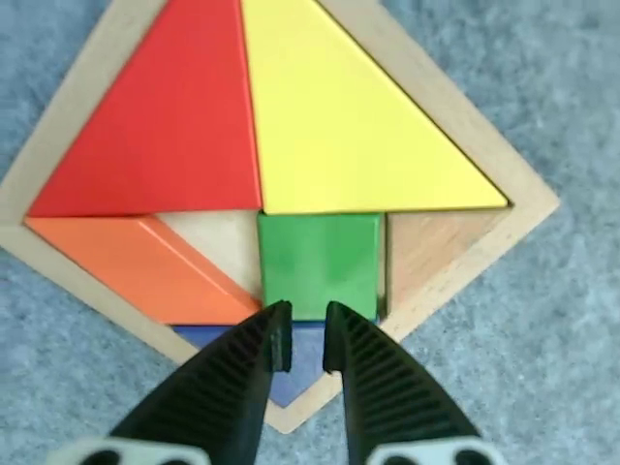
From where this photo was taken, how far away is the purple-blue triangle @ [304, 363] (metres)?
Depth: 0.144m.
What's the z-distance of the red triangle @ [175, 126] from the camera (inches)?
4.5in or so.
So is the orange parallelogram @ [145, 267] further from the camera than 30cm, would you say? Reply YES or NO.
NO
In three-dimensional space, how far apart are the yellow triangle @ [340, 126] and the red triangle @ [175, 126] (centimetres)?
About 4.3cm apart.
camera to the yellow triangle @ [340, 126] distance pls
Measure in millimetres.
Looks like 114mm.
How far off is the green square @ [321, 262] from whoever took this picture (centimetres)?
I'd say 13.0cm.
